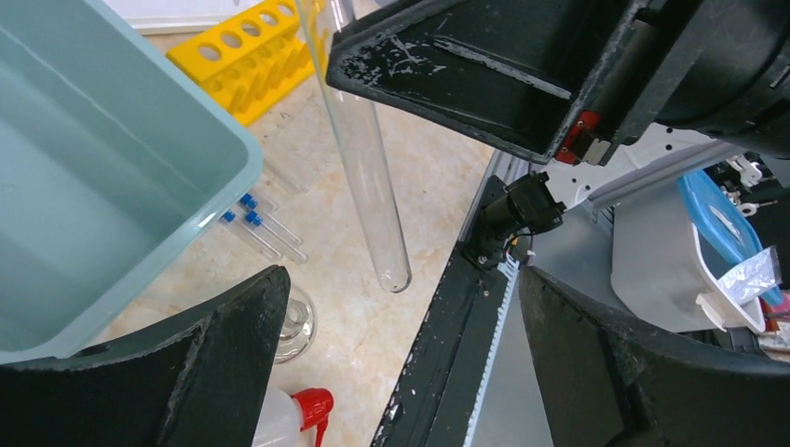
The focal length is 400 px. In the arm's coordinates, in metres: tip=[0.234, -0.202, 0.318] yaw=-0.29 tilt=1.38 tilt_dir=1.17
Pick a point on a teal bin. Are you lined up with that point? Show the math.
Teal bin: pixel (129, 160)
Spot straight below the gripper: (236, 370)
Gap right in the picture ≈ -0.138 m
Gap up in the picture ≈ 0.181 m
Picture right, in the arm's axes = (cos(yaw), sin(yaw)) = (cos(-0.29), sin(-0.29)) = (0.958, -0.286)
Picture up, in the arm's axes = (-sin(yaw), cos(yaw)) = (0.286, 0.958)
Move = gap right × picture right + gap up × picture up = -0.138 × (0.958, -0.286) + 0.181 × (0.286, 0.958) = (-0.080, 0.213) m
Target = tip + move = (0.234, -0.202) + (-0.080, 0.213) = (0.154, 0.011) m
Distance to move = √((-0.080)² + 0.213²) = 0.228 m
Lined up (within 0.02 m)? 0.228 ≥ 0.02, so no
